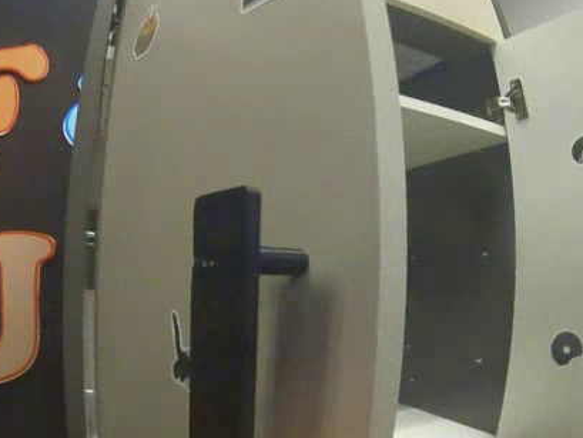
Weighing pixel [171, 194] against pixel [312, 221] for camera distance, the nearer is pixel [312, 221].
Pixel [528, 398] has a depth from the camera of 448 mm.
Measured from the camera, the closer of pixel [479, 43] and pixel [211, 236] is pixel [211, 236].
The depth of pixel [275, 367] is 145 mm.
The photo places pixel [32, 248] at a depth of 675 mm.
